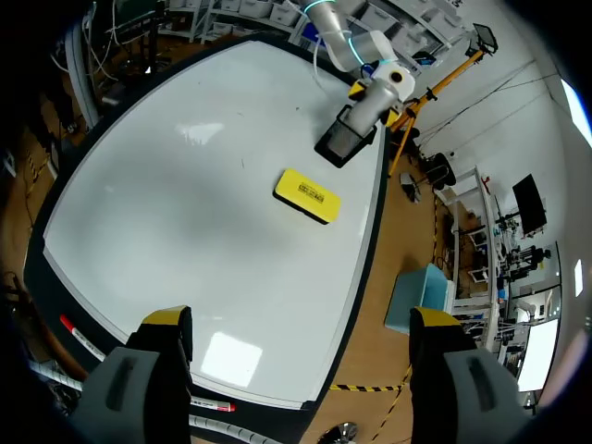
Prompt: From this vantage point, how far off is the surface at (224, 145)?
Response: 302 millimeters.

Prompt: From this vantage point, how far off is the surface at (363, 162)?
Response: 434 millimeters.

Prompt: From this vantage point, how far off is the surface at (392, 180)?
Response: 1755 millimeters.

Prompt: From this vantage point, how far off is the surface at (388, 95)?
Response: 223 millimeters.

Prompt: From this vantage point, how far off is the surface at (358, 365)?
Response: 1074 millimeters.

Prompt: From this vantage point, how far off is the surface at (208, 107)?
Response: 310 millimeters.

